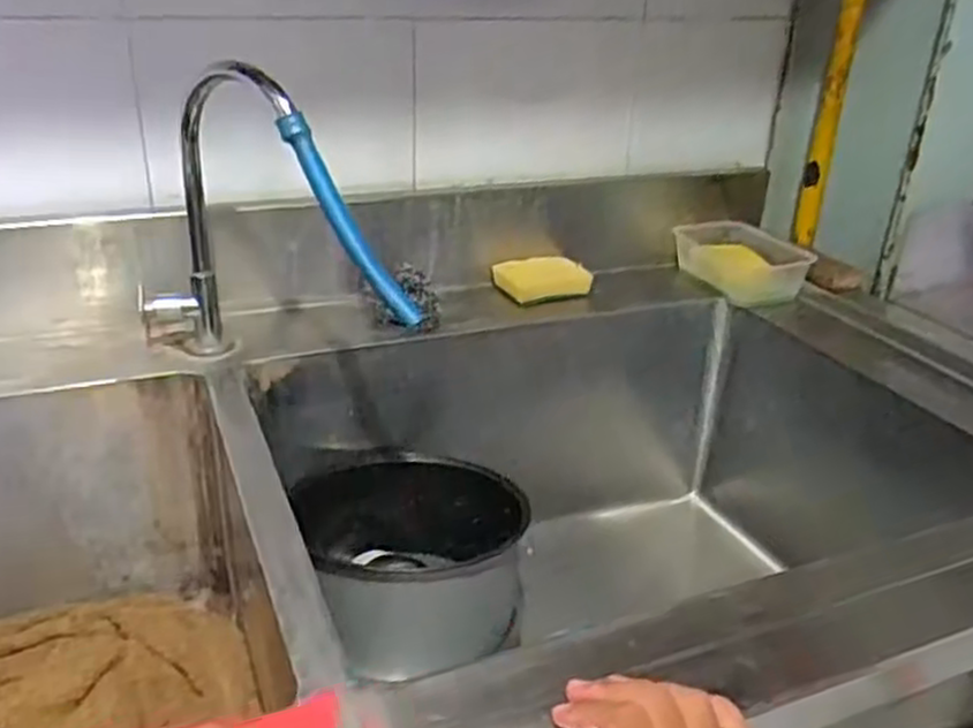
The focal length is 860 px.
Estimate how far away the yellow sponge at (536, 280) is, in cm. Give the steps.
Endpoints: (495, 286), (591, 272)
Real size ≈ 11.8 cm
Size in the image = sqrt((591 - 495)^2 + (286 - 272)^2) = 97 px
Distance = focal length * real size / size in the image = 860 * 11.8 / 97 = 104.6 cm
